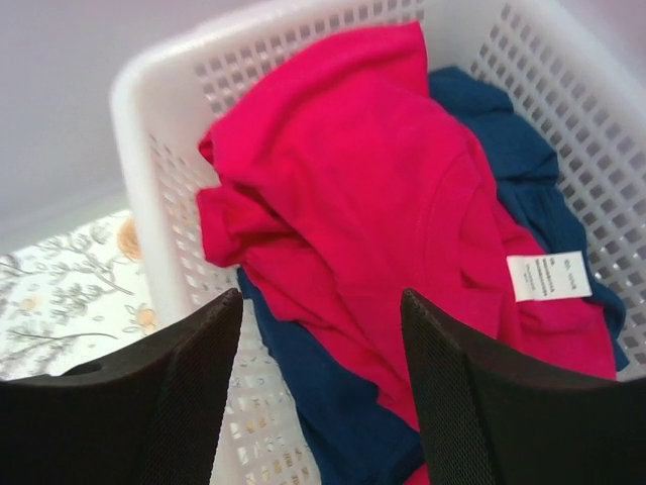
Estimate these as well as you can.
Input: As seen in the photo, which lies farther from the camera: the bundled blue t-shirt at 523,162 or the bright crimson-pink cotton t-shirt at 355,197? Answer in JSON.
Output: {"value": "bundled blue t-shirt"}
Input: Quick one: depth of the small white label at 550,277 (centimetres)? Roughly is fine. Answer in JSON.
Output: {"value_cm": 21}
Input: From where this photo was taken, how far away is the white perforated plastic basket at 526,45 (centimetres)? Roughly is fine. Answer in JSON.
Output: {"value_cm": 23}
